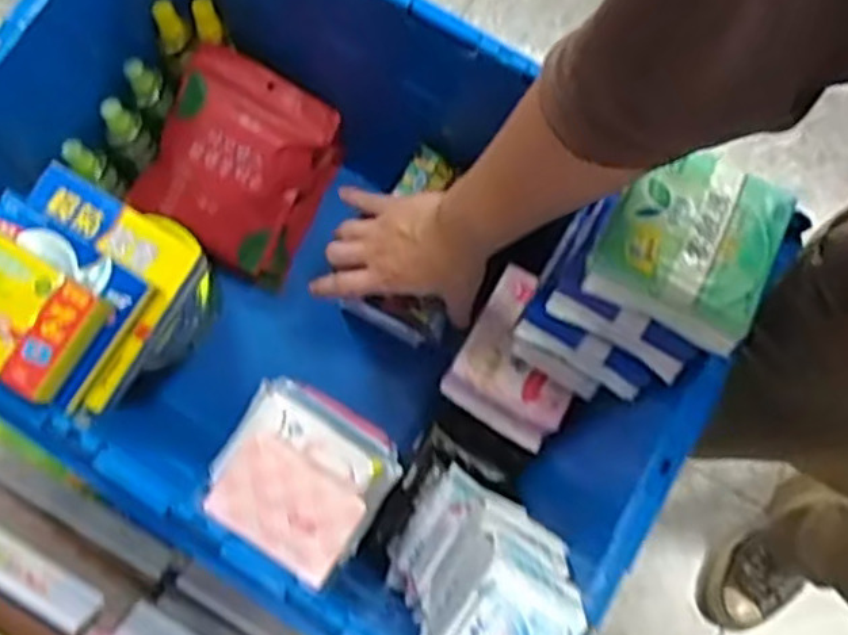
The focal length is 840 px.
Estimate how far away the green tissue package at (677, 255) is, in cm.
54.1
